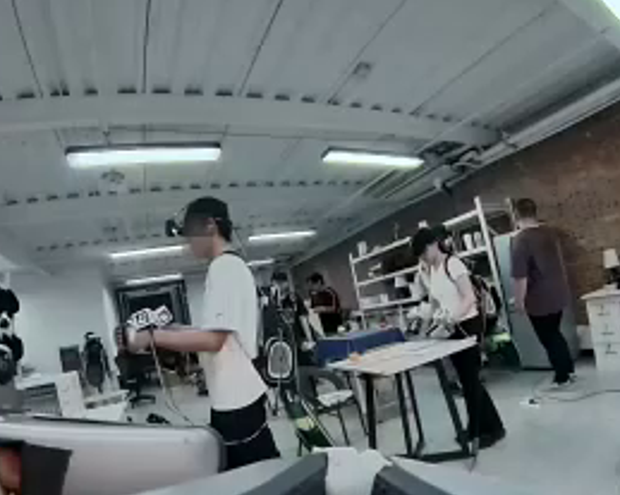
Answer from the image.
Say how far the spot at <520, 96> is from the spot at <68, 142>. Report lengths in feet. It's about 13.7 feet.
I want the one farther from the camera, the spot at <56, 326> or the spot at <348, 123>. The spot at <56, 326> is the farther one.
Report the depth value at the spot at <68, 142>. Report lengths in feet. Approximately 9.3 feet.
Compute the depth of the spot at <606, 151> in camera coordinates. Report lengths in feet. It's roughly 9.3 feet from the lens.
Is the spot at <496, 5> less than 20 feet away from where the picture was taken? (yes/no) yes
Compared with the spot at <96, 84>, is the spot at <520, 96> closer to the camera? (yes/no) no
